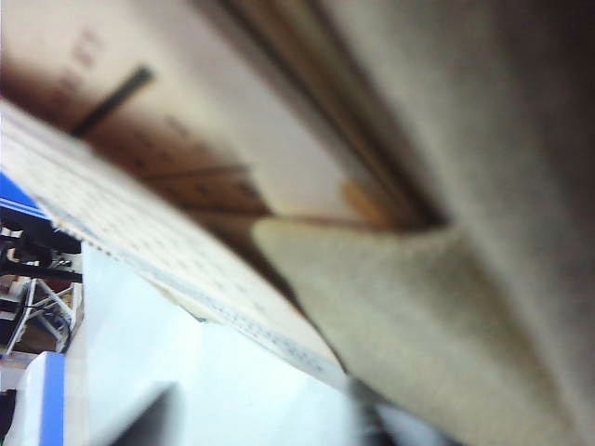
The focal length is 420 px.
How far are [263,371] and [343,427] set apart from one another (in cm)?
4.4

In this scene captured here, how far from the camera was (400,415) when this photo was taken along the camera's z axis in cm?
10.5

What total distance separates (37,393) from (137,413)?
0.275m

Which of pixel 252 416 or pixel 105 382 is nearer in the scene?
pixel 252 416

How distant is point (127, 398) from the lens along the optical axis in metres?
0.243

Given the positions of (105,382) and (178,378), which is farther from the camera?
(105,382)

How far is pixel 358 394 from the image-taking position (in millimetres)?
115

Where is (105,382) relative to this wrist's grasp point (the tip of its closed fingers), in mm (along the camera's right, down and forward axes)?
(-121, 69, 184)

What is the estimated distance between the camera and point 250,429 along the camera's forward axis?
0.149 metres

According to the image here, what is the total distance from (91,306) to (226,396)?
0.248 metres

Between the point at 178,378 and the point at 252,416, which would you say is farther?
the point at 178,378

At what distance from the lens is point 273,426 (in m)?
0.140

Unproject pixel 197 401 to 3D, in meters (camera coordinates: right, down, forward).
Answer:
(-0.045, 0.078, 0.183)

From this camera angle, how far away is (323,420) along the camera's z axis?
0.409ft

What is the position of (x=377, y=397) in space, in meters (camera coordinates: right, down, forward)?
(0.019, 0.044, 0.107)

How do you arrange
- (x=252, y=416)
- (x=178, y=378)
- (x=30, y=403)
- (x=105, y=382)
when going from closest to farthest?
(x=252, y=416)
(x=178, y=378)
(x=105, y=382)
(x=30, y=403)

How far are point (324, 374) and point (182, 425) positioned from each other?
98mm

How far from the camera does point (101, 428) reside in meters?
0.260

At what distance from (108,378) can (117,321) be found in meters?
0.039

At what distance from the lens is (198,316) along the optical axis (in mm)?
197

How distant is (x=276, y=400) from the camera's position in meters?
0.143

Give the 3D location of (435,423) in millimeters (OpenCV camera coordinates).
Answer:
(30, 45, 95)

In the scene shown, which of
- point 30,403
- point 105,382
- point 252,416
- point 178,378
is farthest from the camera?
point 30,403

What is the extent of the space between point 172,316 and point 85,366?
152mm

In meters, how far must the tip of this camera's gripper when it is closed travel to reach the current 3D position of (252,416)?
0.064
